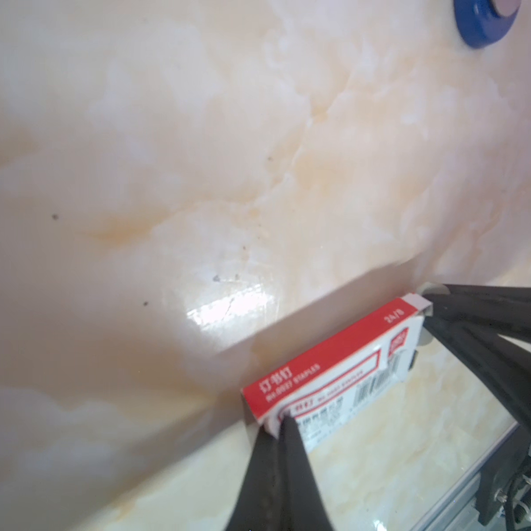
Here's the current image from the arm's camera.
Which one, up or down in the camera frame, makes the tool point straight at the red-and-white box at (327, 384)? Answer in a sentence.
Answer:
In my own camera frame, to point at the red-and-white box I have to go up.
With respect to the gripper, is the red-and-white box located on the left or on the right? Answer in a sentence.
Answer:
The side of the gripper that the red-and-white box is on is the right.
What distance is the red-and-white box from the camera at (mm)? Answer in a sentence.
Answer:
The red-and-white box has a depth from the camera of 96 millimeters.
